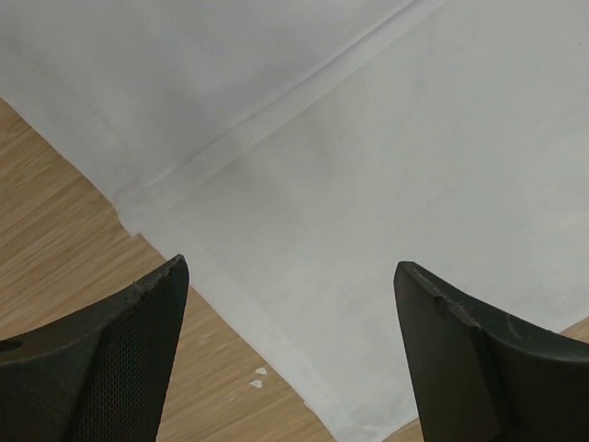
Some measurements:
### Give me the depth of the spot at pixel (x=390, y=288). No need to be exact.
24 centimeters

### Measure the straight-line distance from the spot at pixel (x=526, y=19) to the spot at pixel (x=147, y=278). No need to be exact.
19 centimeters

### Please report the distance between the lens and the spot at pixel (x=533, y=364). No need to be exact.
6 centimeters

